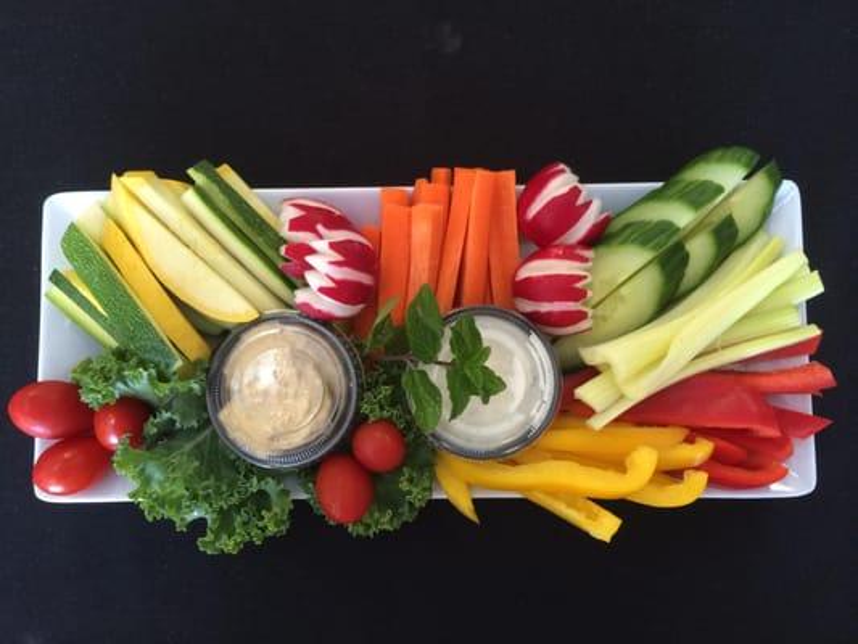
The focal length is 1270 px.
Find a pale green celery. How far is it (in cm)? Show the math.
Position in the image: (712, 364)
Edges: (588, 419), (813, 324)
Size in the image = sqrt((813 - 588)**2 + (419 - 324)**2) = 244 px
Real size ~ 11.2 cm
Distance from the camera = focal length * real size / size in the image = 1270 * 11.2 / 244 = 58.3 cm
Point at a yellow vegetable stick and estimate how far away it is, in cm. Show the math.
Position in the image: (561, 475)
Edges: (440, 458), (651, 475)
Size in the image = sqrt((651 - 440)**2 + (475 - 458)**2) = 212 px
Real size ~ 9.5 cm
Distance from the camera = focal length * real size / size in the image = 1270 * 9.5 / 212 = 56.9 cm
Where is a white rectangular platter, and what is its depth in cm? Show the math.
Position in the image: (363, 213)
Edges: (47, 303), (794, 361)
Size in the image = sqrt((794 - 47)**2 + (361 - 303)**2) = 749 px
Real size ~ 36.2 cm
Distance from the camera = focal length * real size / size in the image = 1270 * 36.2 / 749 = 61.4 cm
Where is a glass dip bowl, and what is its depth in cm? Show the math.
Position in the image: (284, 390)
Edges: (226, 443), (343, 337)
Size in the image = sqrt((343 - 226)**2 + (443 - 337)**2) = 158 px
Real size ~ 7.0 cm
Distance from the camera = focal length * real size / size in the image = 1270 * 7.0 / 158 = 56.3 cm
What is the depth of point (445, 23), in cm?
68.2
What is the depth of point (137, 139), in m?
0.673
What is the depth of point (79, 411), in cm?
60.2
